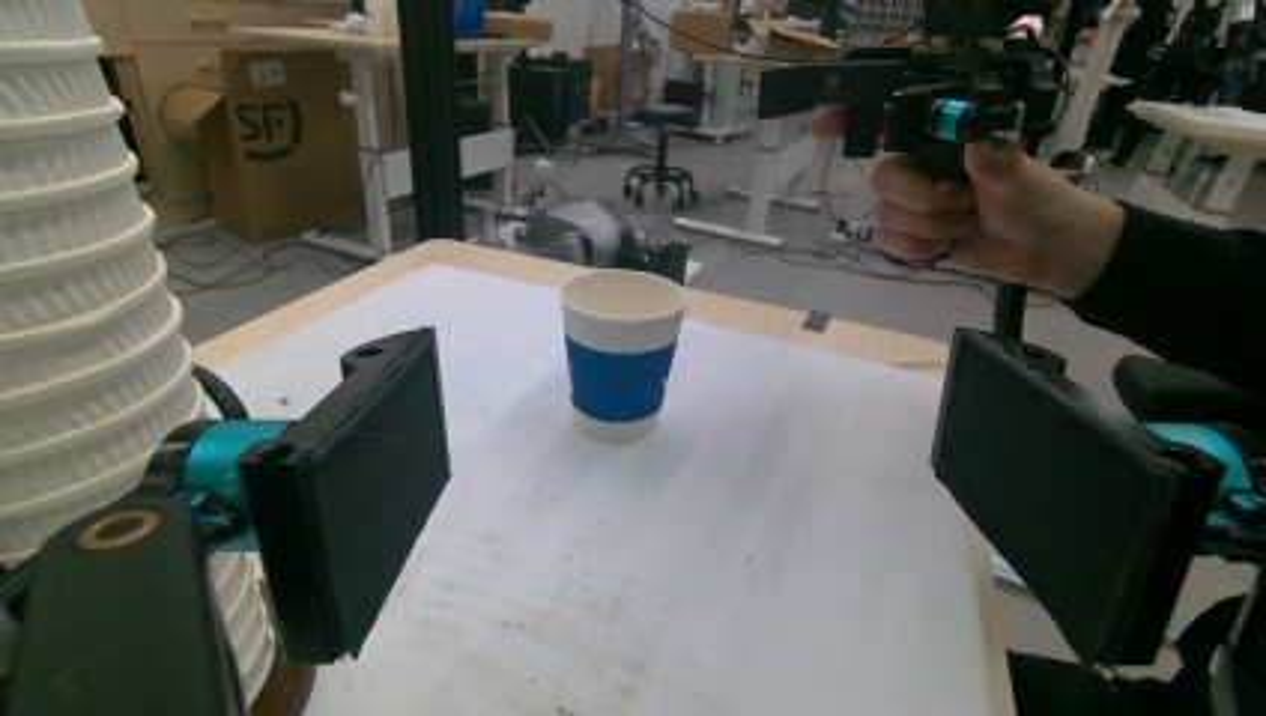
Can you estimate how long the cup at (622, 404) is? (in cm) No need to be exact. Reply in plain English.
The span of the cup at (622, 404) along its longest direction is 11 cm.
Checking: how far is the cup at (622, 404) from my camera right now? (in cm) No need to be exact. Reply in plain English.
The distance from the camera to the cup at (622, 404) is 40 cm.
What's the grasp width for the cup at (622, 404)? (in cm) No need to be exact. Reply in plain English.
The cup at (622, 404) has a width of 6 cm.
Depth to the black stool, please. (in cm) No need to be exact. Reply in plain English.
From where the picture was taken, the black stool is about 304 cm away.
